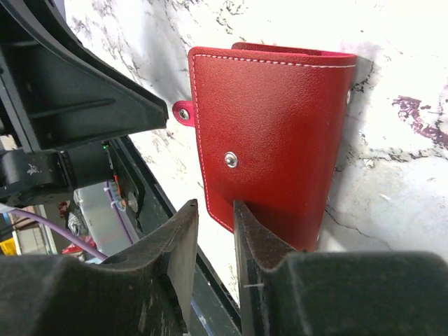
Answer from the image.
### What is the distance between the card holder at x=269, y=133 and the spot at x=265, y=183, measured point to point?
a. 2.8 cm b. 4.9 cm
a

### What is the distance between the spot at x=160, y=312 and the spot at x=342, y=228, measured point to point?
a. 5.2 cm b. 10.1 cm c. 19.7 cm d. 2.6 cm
b

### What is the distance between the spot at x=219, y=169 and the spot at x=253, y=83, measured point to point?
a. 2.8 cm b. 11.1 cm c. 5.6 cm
c

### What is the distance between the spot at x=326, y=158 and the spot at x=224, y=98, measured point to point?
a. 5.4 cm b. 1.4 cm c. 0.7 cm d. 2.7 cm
a

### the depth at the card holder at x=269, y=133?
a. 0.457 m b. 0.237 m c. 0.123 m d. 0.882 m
c

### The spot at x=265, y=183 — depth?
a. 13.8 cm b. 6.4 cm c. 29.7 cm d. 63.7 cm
a

